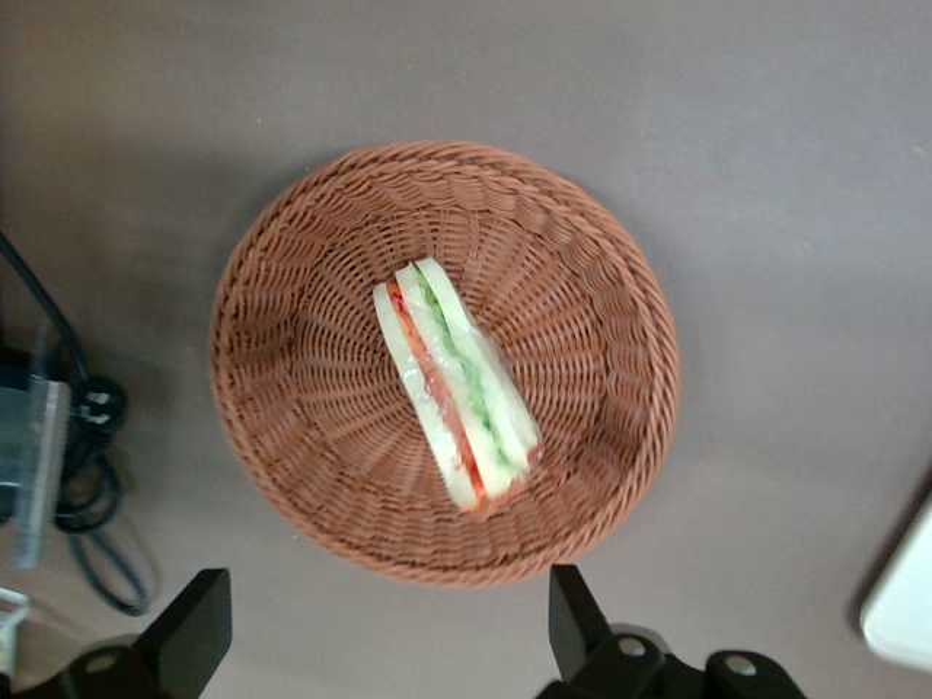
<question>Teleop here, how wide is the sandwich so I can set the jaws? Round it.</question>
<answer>Approximately 2 inches.</answer>
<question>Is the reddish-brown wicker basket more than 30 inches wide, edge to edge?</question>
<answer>No.</answer>
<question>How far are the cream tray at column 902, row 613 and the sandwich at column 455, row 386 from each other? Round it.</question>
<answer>Approximately 15 inches.</answer>
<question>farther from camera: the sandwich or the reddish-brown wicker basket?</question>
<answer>The reddish-brown wicker basket.</answer>
